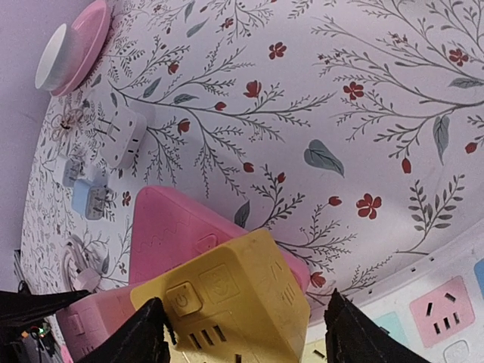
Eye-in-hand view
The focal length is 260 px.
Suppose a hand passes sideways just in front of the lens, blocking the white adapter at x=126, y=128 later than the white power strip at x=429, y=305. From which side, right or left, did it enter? right
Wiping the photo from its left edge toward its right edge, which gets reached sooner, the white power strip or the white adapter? the white adapter
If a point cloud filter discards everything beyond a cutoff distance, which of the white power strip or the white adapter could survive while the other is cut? the white power strip
